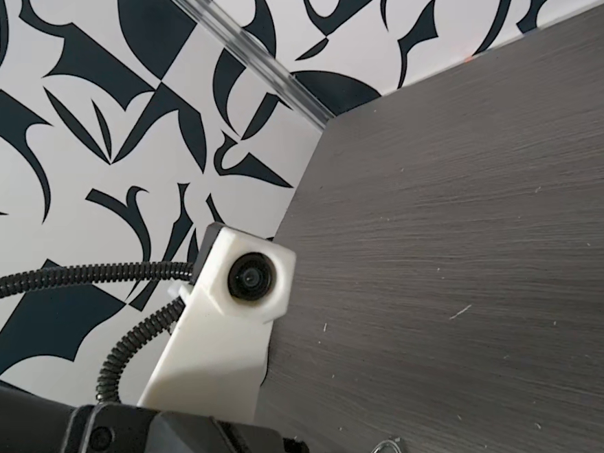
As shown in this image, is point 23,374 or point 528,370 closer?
point 528,370

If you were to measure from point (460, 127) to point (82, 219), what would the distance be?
559 mm

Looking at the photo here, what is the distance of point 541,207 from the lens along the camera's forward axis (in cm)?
40.5

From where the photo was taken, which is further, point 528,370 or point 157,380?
point 528,370

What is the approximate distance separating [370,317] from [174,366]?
1.122 feet

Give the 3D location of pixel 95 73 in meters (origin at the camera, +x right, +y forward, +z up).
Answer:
(-0.334, 0.730, 0.230)

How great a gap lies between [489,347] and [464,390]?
0.124 feet

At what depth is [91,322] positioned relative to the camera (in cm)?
70.9

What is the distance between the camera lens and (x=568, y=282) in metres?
0.353

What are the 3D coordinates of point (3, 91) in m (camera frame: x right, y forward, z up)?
(-0.436, 0.658, 0.185)

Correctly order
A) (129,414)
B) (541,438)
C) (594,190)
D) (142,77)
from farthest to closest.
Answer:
(142,77) > (594,190) > (541,438) > (129,414)

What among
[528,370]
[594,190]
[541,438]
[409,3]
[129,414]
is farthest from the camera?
[409,3]

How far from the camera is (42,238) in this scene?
677mm

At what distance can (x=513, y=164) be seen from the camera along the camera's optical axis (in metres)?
0.458

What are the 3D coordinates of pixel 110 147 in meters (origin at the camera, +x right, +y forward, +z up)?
(-0.312, 0.735, 0.120)

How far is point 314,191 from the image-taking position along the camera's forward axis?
0.781m

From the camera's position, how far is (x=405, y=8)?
0.646 m

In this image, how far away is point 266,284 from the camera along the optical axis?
0.195 m

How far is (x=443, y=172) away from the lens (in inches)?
21.13

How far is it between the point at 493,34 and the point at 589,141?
270 millimetres

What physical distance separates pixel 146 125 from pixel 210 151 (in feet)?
0.390

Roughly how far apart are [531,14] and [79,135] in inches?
25.76

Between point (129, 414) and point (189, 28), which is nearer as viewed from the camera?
point (129, 414)
